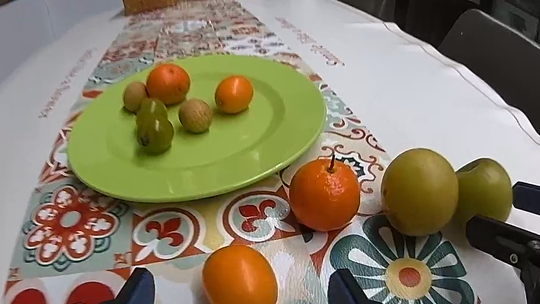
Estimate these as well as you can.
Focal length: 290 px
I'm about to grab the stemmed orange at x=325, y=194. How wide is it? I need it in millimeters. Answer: Around 40 mm, I'd say.
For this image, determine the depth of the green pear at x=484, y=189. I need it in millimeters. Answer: Its depth is about 128 mm.
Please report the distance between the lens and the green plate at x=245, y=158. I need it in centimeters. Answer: Depth: 19.1 cm.
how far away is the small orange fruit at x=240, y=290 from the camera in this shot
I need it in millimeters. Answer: It's roughly 117 mm from the lens.
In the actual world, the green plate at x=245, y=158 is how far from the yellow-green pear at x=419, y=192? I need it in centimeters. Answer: 10.9 cm
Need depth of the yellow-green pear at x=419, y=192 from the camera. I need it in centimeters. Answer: The yellow-green pear at x=419, y=192 sits about 13.2 cm away.
